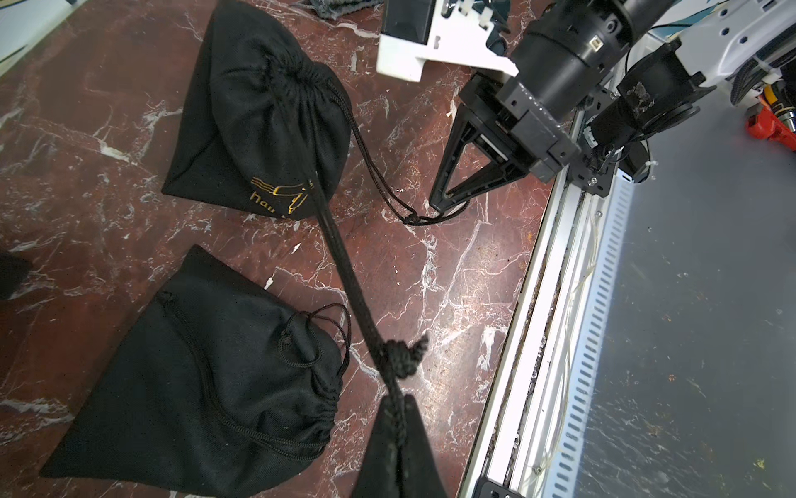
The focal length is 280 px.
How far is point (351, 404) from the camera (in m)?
0.326
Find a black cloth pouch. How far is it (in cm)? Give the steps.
Position in the image: (205, 416)
Endpoints: (117, 351), (304, 469)
Size in pixels = sqrt((304 - 117)^2 + (469 - 351)^2) = 221 px
Real size: about 18.5 cm
Depth = focal length * real size / size in pixels = 280 * 18.5 / 221 = 23.4 cm
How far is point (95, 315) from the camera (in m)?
0.302
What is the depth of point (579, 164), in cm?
45.0
